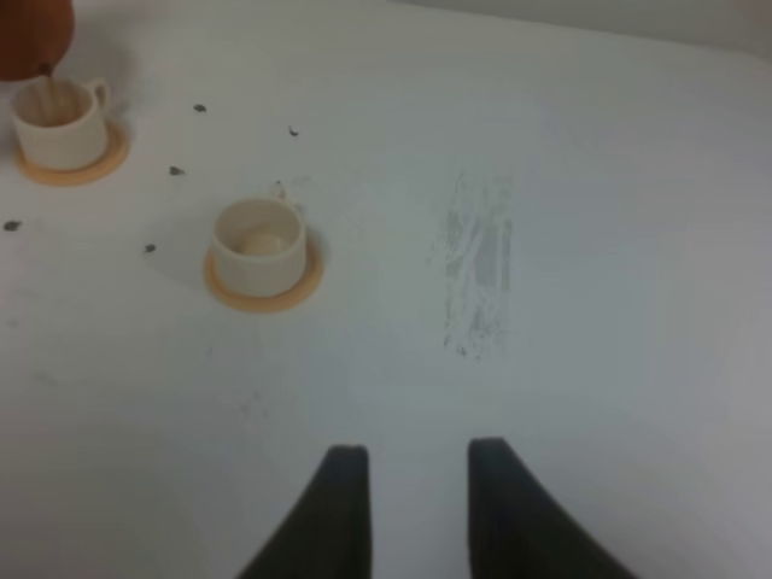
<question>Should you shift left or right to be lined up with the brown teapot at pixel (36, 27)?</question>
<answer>From what I can see, left.</answer>
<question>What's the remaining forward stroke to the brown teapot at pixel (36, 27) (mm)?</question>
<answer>Around 383mm to go.</answer>
